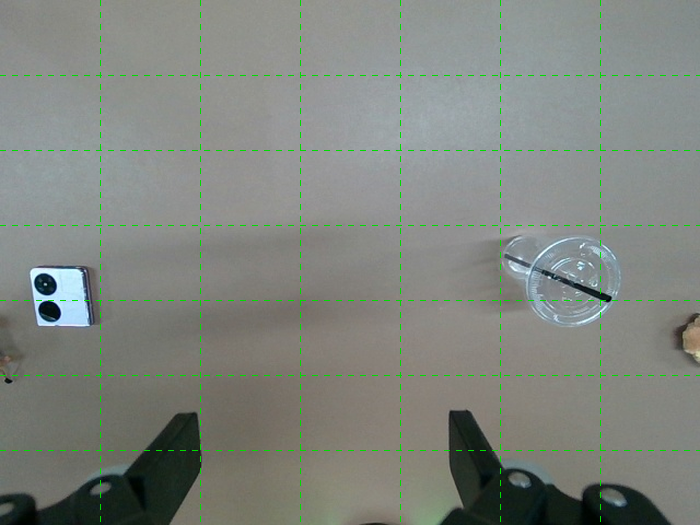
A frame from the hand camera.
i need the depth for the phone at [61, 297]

It's roughly 58.6 cm from the lens.

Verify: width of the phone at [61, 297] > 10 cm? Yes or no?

no

